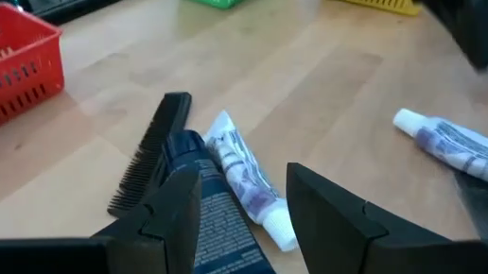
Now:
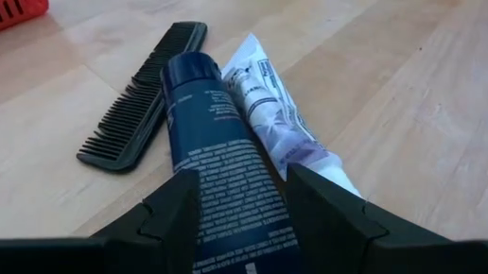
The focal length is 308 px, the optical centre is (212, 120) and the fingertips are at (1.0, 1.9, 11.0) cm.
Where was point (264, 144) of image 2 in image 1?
[236, 194]
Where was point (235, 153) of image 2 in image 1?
[217, 203]
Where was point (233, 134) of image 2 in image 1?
[215, 190]
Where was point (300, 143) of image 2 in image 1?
[258, 193]
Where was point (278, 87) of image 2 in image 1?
[244, 150]
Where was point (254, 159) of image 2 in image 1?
[230, 205]
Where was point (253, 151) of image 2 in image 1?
[230, 200]
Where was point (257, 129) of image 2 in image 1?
[231, 184]
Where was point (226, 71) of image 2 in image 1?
[207, 138]
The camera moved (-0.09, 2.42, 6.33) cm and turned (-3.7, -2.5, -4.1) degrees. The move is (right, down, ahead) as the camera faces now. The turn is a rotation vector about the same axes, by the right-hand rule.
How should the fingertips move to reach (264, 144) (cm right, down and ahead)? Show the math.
In image 1: (236, 194)
Lens distortion: small
With the camera's turn undone = (236, 194) rotated by (3.7, 2.5, 4.1) degrees = (245, 175)
Shift in y = 175 - 144 = 31 px
Pixels from centre = 175 - 120 = 55 px
Depth = (focal length * move down - pixels from centre * move ahead) / shift = (308 * 2.42 - 55 * 6.33) / 31 = (745.36 - 348.15) / 31 = 397.21 / 31 = 12.8 cm
Right of the camera = (x - centre x) * depth / focal length = (264 - 212) * 12.8 / 308 = 2.2 cm
Down from the camera = (y - centre y) * depth / focal length = (144 - 120) * 12.8 / 308 = 1.0 cm
From the fingertips = (right, down, depth) - fingertips = (2.2, 1.0, 12.8) - (1.0, 1.9, 11.0) = (1.2, -0.9, 1.8) cm
Is that point where the fingertips would close? no
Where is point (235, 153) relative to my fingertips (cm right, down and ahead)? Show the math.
In image 1: (217, 203)
Lens distortion: small
With the camera's turn undone = (217, 203) rotated by (3.7, 2.5, 4.1) degrees = (225, 183)
Shift in y = 183 - 153 = 30 px
Pixels from centre = 183 - 120 = 63 px
Depth = (focal length * move down - pixels from centre * move ahead) / shift = (308 * 2.42 - 63 * 6.33) / 30 = (745.36 - 398.79) / 30 = 346.57 / 30 = 11.6 cm
Right of the camera = (x - centre x) * depth / focal length = (235 - 212) * 11.6 / 308 = 0.9 cm
Down from the camera = (y - centre y) * depth / focal length = (153 - 120) * 11.6 / 308 = 1.2 cm
From the fingertips = (right, down, depth) - fingertips = (0.9, 1.2, 11.6) - (1.0, 1.9, 11.0) = (-0.1, -0.7, 0.6) cm
Is that point where the fingertips would close? maybe
